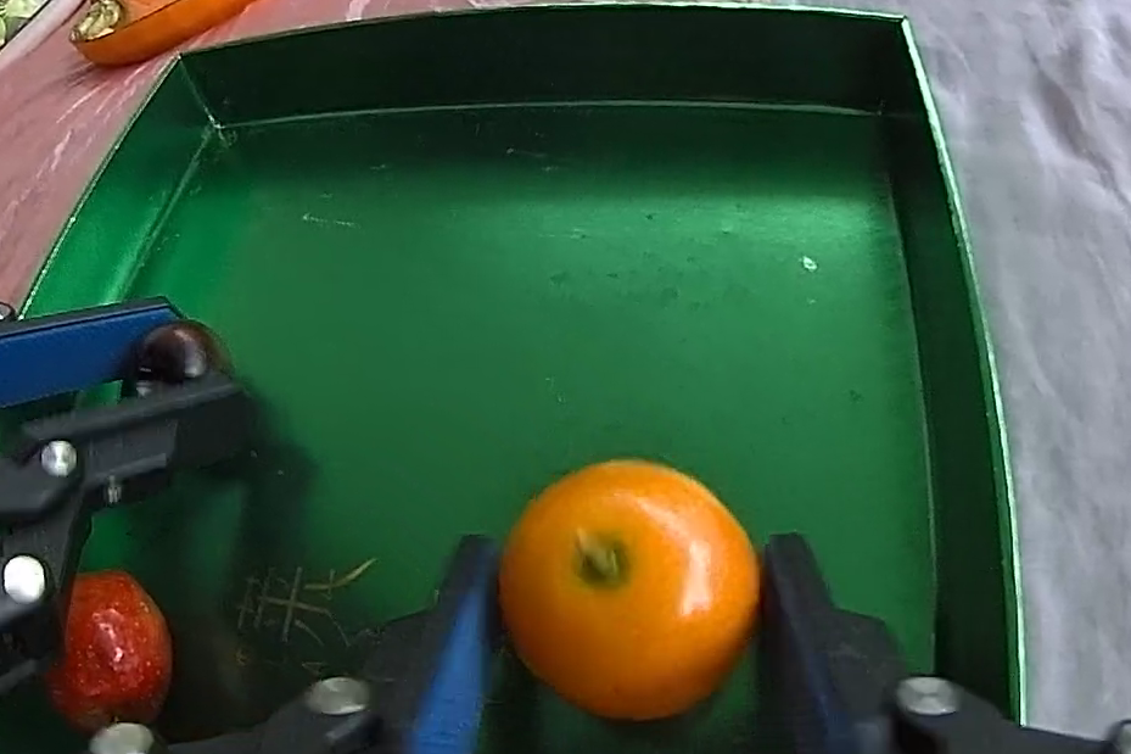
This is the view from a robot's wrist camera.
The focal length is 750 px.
Which direction, left or right from the camera's perspective, does the red strawberry at [107, 649] travel if someone pushes it directly toward the orange at [628, 588]?
Answer:
right
If a scanner read the photo column by column starting from the right, which would it reach first: the orange at [628, 588] or the red strawberry at [107, 649]?
Answer:
the orange
